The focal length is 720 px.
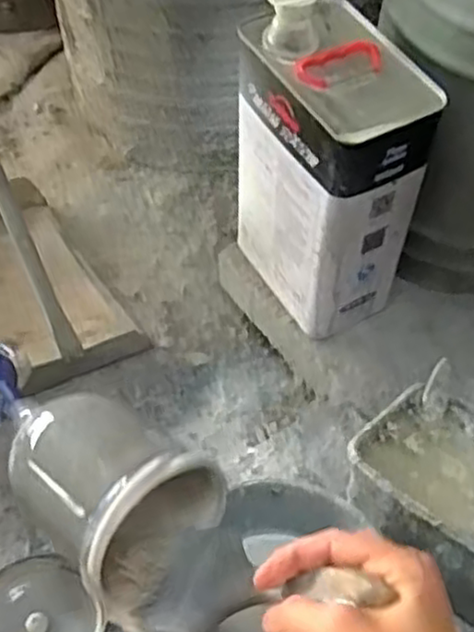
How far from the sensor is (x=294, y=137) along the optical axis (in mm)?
601

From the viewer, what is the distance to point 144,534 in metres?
0.444

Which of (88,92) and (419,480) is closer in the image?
(419,480)

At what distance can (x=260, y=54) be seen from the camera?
0.600m

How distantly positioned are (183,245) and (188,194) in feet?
0.243

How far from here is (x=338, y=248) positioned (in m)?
0.644

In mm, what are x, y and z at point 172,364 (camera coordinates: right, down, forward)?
(-70, 57, 810)

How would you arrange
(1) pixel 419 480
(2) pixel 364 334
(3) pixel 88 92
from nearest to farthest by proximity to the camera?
(1) pixel 419 480 < (2) pixel 364 334 < (3) pixel 88 92

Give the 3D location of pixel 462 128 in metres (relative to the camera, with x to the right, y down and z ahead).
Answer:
(0.192, -0.156, 0.622)

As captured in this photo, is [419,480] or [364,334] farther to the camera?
[364,334]

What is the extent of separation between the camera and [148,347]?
32.25 inches

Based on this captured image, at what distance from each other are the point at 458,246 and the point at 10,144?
682 mm

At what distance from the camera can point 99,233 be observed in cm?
93.6

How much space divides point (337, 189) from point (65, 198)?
0.488 metres

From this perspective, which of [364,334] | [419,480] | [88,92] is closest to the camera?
[419,480]

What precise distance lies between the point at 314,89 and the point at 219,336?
1.110 ft

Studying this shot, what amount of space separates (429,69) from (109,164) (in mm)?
491

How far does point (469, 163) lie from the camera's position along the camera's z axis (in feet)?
2.129

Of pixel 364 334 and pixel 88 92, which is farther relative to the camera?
pixel 88 92

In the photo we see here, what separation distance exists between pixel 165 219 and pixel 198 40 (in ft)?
0.678

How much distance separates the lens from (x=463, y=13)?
55.8 centimetres

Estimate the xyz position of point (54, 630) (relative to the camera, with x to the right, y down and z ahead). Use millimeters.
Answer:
(-137, 237, 528)

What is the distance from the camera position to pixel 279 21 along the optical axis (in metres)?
0.593
